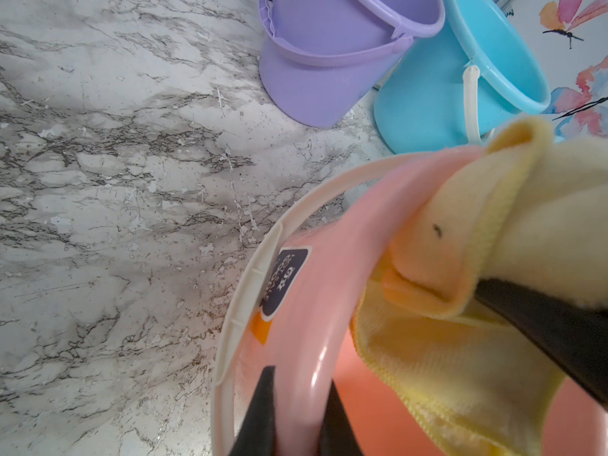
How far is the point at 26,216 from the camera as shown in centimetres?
20.6

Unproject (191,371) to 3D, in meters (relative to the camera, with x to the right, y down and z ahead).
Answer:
(-0.104, 0.124, 0.228)

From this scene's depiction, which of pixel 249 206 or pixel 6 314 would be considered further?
pixel 249 206

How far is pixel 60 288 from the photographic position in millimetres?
202

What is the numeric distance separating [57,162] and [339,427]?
1.028 feet

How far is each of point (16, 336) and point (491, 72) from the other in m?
0.53

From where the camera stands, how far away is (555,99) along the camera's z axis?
558mm

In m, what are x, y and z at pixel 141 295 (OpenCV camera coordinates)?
(-0.152, 0.059, 0.228)

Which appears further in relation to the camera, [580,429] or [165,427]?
[165,427]

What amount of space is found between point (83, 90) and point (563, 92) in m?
0.82

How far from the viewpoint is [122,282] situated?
0.22 m

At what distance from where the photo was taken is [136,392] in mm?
204

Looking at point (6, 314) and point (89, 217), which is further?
point (89, 217)

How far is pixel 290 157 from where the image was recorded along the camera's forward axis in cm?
36.9

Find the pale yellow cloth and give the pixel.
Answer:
(454, 355)

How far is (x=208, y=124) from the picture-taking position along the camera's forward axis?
322 millimetres

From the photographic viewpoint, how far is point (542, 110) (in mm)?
368

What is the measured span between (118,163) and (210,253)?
0.422 ft
